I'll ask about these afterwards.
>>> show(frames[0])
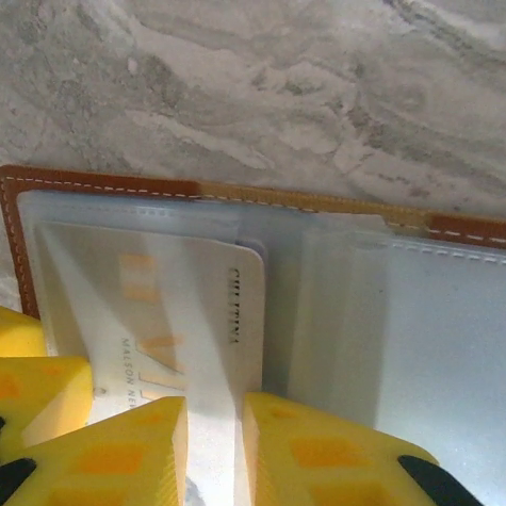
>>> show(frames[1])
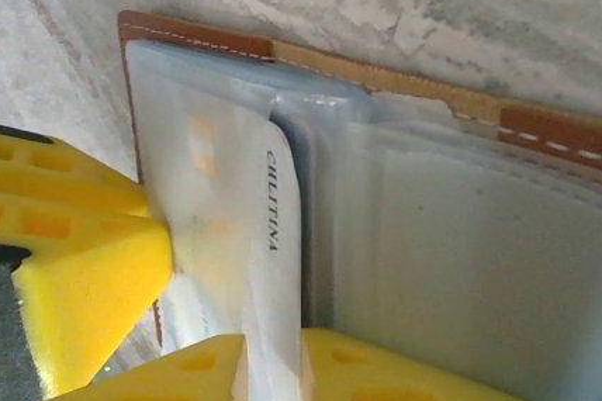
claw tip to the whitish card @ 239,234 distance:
2.2 cm
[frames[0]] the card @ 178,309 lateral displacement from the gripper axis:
left 0.8 cm
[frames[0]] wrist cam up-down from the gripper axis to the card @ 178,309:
up 2.2 cm
